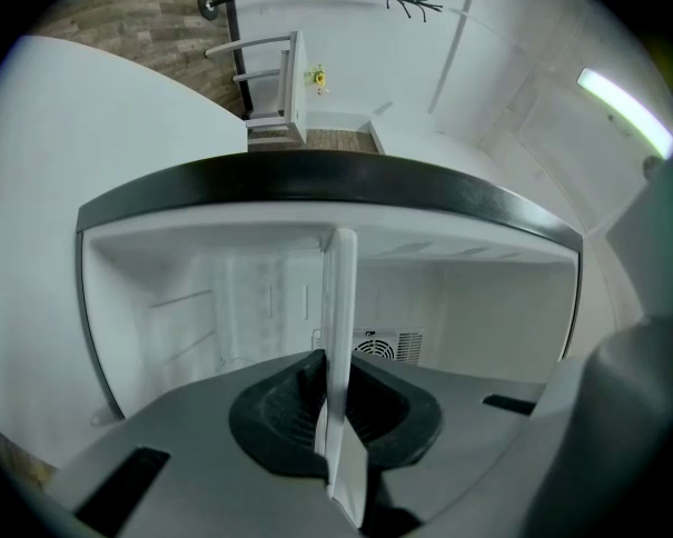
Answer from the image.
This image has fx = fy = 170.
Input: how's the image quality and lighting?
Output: Bright indoor light with strong fisheye distortion, dark corners and some softness.
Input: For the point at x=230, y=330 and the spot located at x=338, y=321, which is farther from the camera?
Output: point at x=230, y=330
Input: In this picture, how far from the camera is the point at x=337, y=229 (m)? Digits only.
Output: 0.074
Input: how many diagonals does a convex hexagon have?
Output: A convex hexagon has 9 diagonals.
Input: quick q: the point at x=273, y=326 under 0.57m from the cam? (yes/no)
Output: Yes
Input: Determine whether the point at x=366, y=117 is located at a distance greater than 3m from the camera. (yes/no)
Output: No
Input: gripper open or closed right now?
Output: Closed on something
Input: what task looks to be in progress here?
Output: Handling a thin white panel at a white compartment with a dark rim, either putting it in or taking it out.
